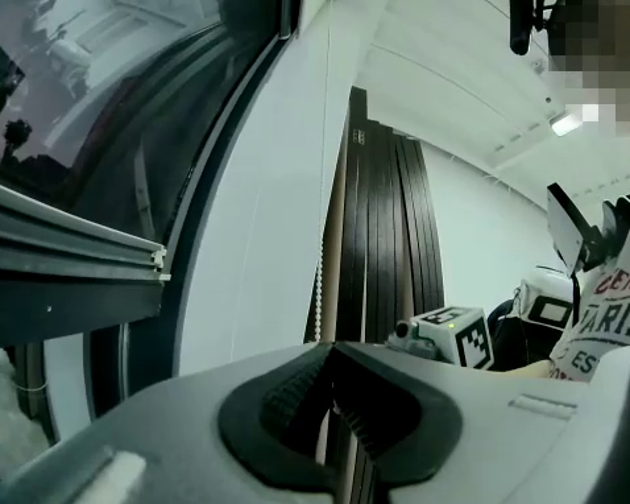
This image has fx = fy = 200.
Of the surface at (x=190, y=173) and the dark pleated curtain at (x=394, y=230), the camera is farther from the dark pleated curtain at (x=394, y=230).
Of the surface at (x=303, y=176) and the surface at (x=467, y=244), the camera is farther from the surface at (x=467, y=244).
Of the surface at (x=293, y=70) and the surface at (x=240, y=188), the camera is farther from the surface at (x=293, y=70).
